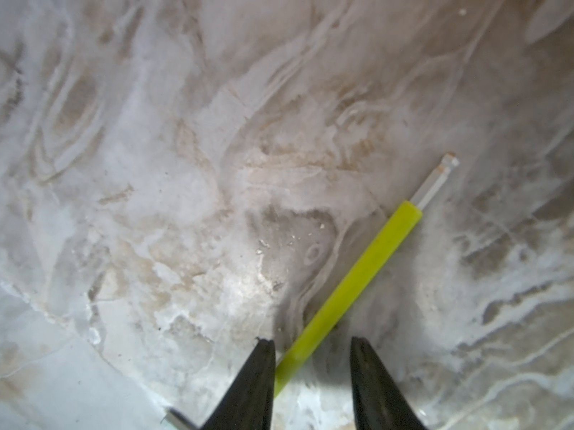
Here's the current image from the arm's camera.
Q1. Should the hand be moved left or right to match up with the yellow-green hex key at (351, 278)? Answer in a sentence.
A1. From the hand's current position, the yellow-green hex key at (351, 278) is to the right.

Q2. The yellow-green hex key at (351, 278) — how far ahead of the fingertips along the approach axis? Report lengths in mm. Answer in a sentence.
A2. Along where the gripper points, the separation between its tips and the yellow-green hex key at (351, 278) is 7mm.

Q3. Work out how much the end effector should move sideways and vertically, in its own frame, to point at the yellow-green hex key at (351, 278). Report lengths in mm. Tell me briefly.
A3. It's 13mm right and 28mm up in the gripper's frame.

